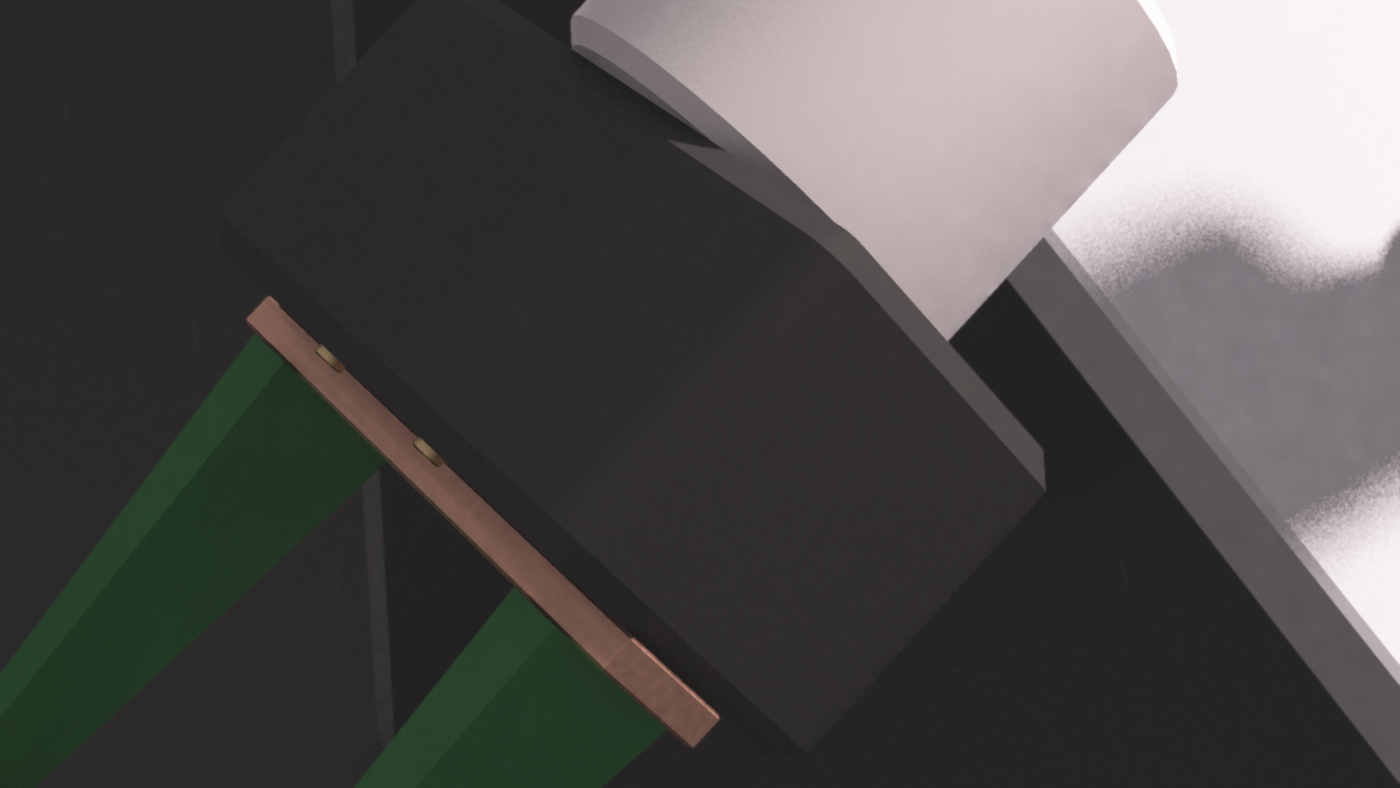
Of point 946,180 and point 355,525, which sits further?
point 355,525

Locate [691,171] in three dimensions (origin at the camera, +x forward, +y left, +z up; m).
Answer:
(0.427, 0.001, 0.030)

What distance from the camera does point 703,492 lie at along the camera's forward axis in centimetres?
40.6

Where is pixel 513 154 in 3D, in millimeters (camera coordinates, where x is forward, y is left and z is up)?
(454, 26, 34)

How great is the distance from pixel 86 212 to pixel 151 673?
4.282ft

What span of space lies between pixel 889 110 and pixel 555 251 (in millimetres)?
49

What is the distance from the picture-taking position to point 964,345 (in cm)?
153.9

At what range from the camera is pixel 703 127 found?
0.436 m

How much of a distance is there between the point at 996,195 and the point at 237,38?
1.455 meters

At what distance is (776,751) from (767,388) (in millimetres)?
57

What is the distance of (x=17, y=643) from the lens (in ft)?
5.236

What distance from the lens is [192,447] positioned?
1.611 feet

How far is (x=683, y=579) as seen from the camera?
0.410 meters

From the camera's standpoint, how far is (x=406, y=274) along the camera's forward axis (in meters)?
0.452

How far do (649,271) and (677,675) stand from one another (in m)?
0.053

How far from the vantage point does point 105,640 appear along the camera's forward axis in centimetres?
49.1

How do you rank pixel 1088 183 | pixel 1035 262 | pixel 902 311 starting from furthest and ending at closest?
pixel 1035 262 > pixel 1088 183 > pixel 902 311

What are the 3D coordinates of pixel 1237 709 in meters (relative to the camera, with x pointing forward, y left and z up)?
(1.605, -0.270, -0.158)

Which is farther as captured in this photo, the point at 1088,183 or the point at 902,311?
the point at 1088,183

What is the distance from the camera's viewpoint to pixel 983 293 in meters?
0.460

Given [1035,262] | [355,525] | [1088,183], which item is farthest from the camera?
[355,525]

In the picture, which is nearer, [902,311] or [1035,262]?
[902,311]
